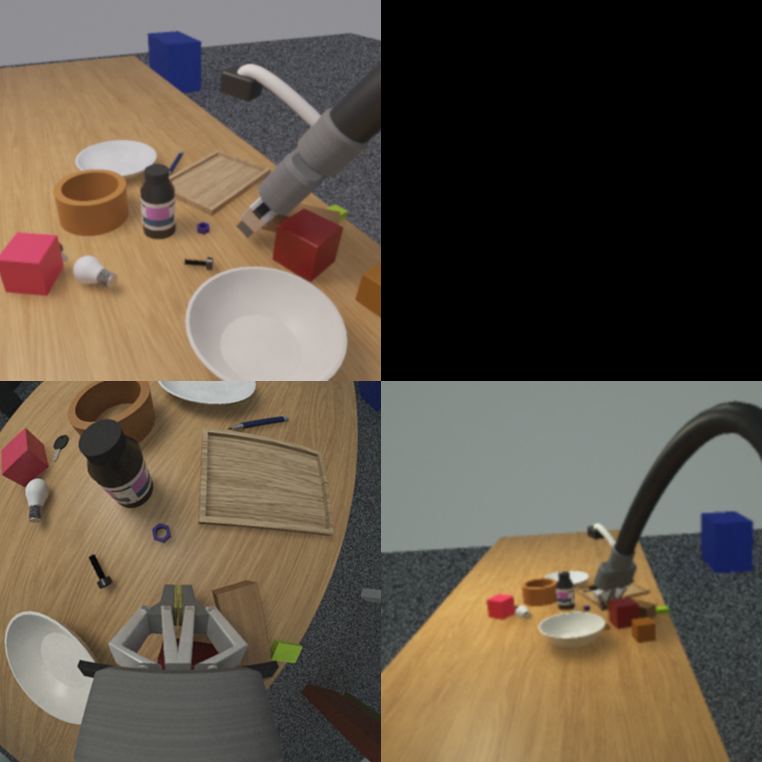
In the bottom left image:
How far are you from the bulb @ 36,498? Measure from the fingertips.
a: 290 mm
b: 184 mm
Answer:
b
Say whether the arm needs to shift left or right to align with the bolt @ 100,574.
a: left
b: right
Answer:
a
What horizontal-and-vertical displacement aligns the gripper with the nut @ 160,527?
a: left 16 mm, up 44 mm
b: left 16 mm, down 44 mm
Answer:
a
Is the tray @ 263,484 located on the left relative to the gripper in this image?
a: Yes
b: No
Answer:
b
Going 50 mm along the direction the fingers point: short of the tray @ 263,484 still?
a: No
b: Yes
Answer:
b
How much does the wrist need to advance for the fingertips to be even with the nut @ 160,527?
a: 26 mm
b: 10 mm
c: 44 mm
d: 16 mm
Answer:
c
